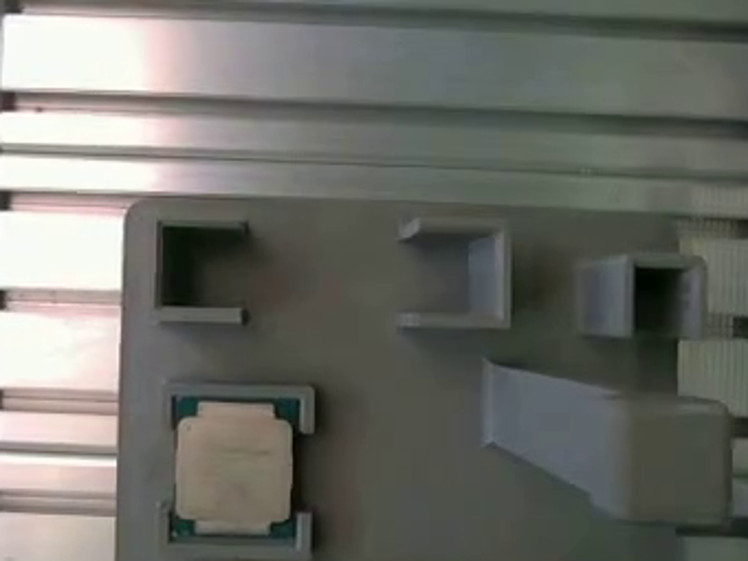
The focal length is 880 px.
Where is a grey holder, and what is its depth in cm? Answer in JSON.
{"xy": [632, 295], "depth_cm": 30.5}
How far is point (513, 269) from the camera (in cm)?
34.4
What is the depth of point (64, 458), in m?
0.349
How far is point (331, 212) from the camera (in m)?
0.345
